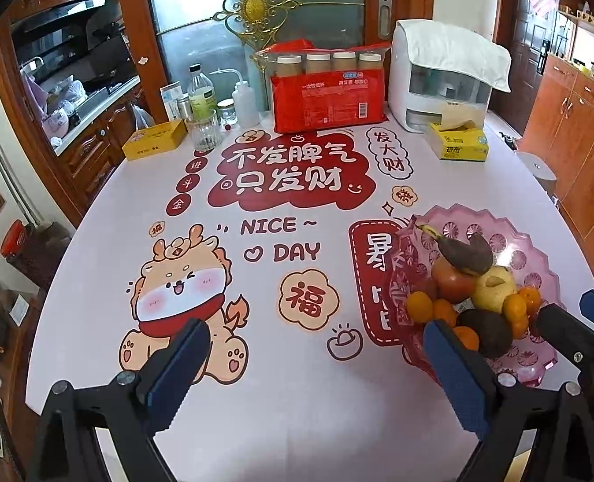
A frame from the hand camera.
- Need depth of the point at x=250, y=235 from the camera. (in metres) A rough figure will do. Answer in a sentence.
- Relative to the camera, the point at x=250, y=235 sits at a depth of 0.44 metres.
- What depth would a depth sensor at the camera report for the point at x=313, y=331? (in metres) A rough figure will do. Answer in a sentence.
- Along the camera's viewing axis, the point at x=313, y=331 is 0.33 metres out.
- So how far away from us is the point at x=412, y=240 in this picture? (in metres) A rough figure will do. Answer in a sentence.
- The distance from the camera to the point at x=412, y=240 comes out to 0.33 metres.
- Quick one: depth of the point at x=506, y=85? (in metres) A rough figure will do. Answer in a sentence.
- Along the camera's viewing axis, the point at x=506, y=85 is 0.43 metres out.
- Quick check: how far is the point at x=250, y=235 from the point at x=313, y=331? (in metres) A rough figure will do. Answer in a sentence.
- Between the point at x=250, y=235 and the point at x=313, y=331, the distance is 0.19 metres.
- I want to know how far the point at x=412, y=240 is from the point at x=459, y=447. (in metres) A rough figure will do. Answer in a sentence.
- In the real scene, the point at x=412, y=240 and the point at x=459, y=447 are separated by 0.28 metres, point to point.
